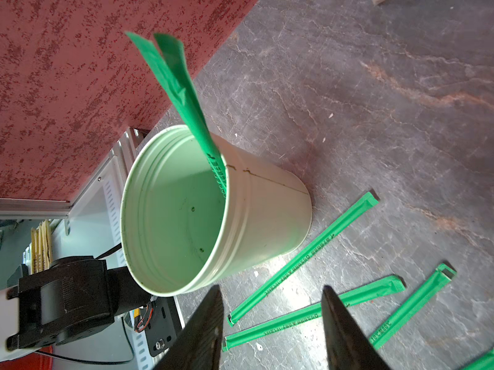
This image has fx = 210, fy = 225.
Question: One statement says the green straw at pixel [368, 201] is right of the image centre; another says it is left. Which should be accepted, the first or the second?
Answer: the first

Question: Listing the laid straw at pixel [168, 67] and the green straw at pixel [368, 201] by position from left to right, someone accidentally reversed the order. Which ended up first, the green straw at pixel [368, 201] or the laid straw at pixel [168, 67]?
Answer: the green straw

Question: Comparing closeness to the camera, which of these claims is a mistake: the laid straw at pixel [168, 67] is nearer or the green straw at pixel [368, 201] is nearer?
Answer: the green straw is nearer

